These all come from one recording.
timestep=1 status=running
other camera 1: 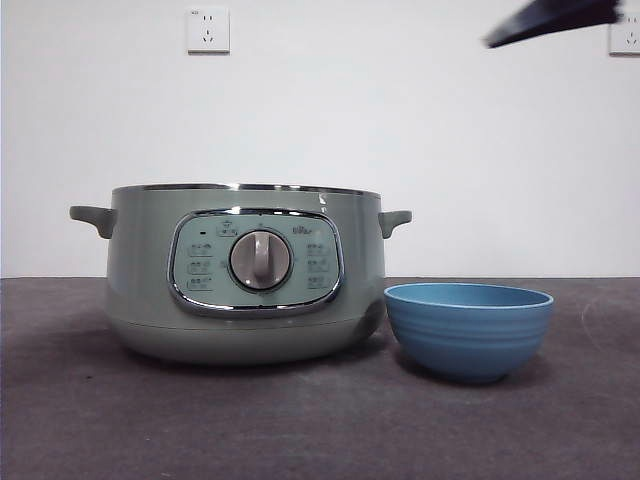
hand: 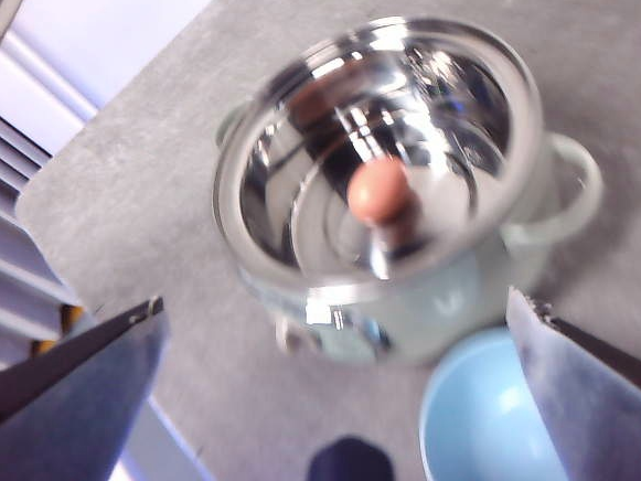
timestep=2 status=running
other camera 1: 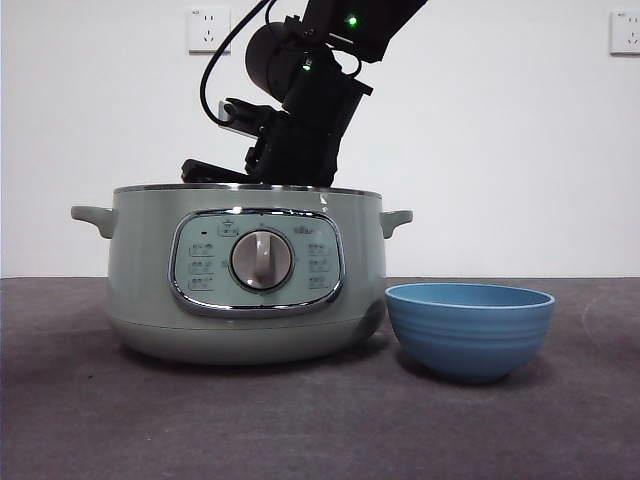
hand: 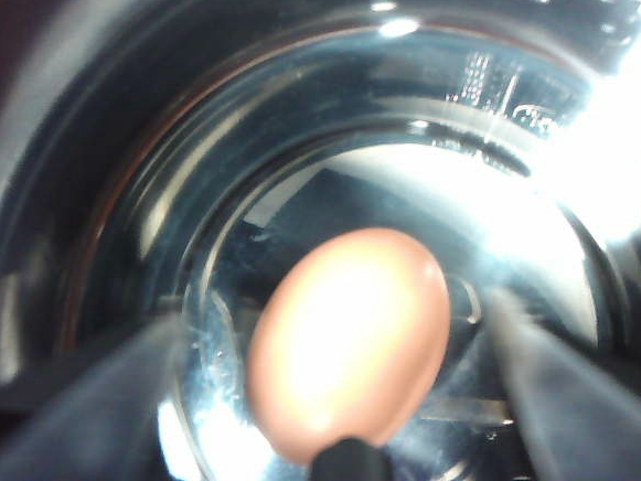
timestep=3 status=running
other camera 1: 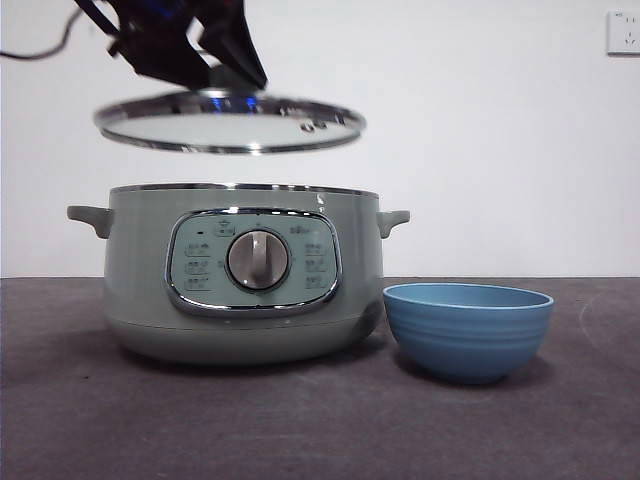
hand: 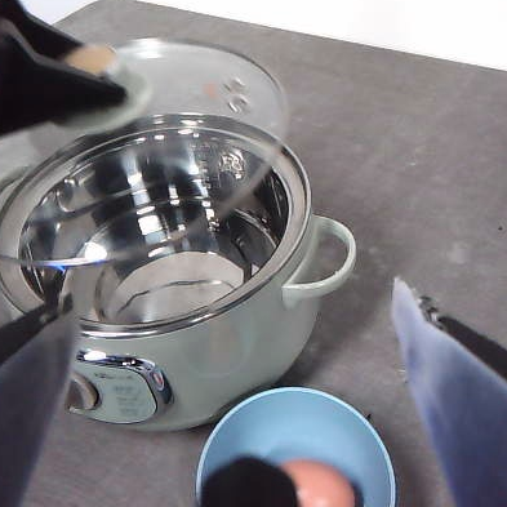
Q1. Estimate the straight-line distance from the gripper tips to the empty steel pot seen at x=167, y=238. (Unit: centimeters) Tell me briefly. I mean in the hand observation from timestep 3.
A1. It measures 41.8 cm.

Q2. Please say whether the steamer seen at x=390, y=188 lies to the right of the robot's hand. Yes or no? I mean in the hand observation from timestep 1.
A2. yes

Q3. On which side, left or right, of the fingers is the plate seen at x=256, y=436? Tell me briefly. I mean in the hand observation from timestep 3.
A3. Confirmed: right.

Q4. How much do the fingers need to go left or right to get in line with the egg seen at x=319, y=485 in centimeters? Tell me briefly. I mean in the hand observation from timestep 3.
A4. Best guess: 5.0 cm right.

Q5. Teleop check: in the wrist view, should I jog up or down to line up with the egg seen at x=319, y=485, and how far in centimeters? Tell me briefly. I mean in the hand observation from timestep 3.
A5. Moving 23.1 cm down aligns it.

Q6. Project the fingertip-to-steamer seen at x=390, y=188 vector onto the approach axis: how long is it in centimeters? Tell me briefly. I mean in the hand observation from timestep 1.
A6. About 24.7 cm.

